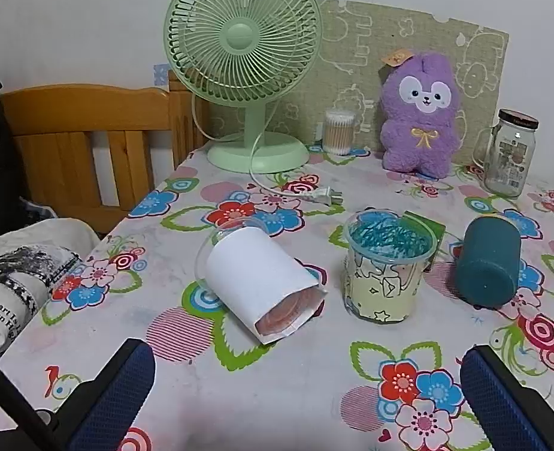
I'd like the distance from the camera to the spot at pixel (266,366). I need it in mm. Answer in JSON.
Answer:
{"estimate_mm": 262}
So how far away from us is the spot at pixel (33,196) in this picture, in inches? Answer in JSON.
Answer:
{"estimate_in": 34.0}
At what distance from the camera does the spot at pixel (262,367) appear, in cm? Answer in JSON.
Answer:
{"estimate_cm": 26.1}
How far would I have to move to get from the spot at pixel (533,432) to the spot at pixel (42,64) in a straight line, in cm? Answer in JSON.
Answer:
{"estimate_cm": 101.1}
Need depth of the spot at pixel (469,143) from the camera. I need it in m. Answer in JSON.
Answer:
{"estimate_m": 0.652}
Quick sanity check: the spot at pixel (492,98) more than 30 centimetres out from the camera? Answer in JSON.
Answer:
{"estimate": true}
